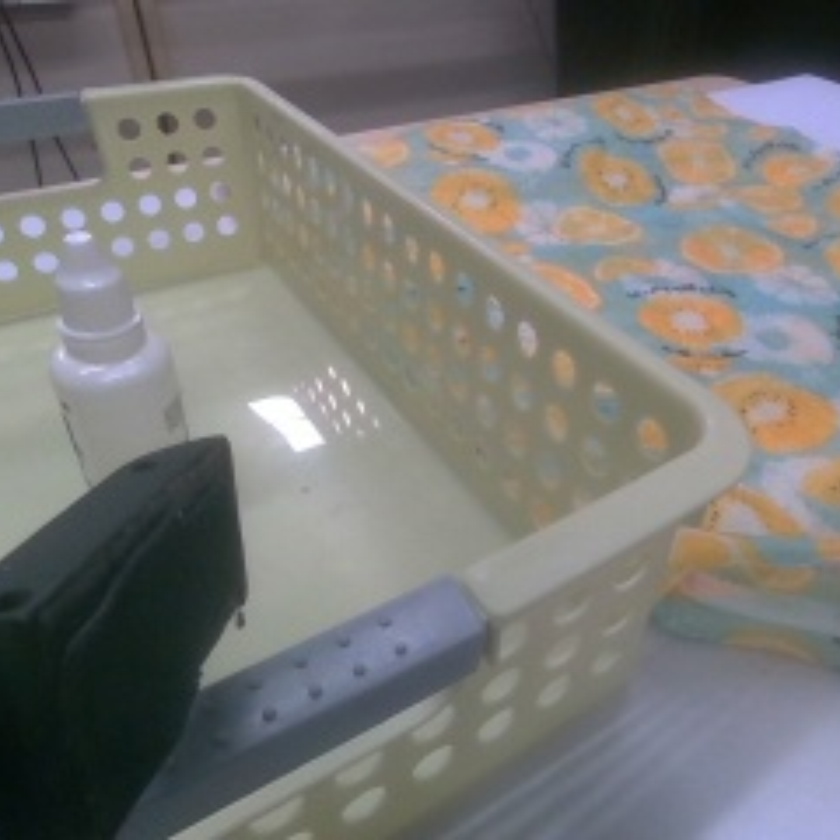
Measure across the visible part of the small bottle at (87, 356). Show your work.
True span ≈ 2.6 cm
Edges: (51, 370), (150, 333)
Span in pixels = √((150 − 51)² + (370 − 333)²) = 106 px
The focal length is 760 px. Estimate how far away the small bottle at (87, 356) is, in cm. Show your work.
Depth = focal length × true span / span in pixels = 760 × 2.6 / 106 = 18.6 cm
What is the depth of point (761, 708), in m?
0.19
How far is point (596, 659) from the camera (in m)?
0.17
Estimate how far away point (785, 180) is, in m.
0.46
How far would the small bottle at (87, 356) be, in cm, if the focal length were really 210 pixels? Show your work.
Depth = focal length × true span / span in pixels = 210 × 2.6 / 106 = 5.2 cm
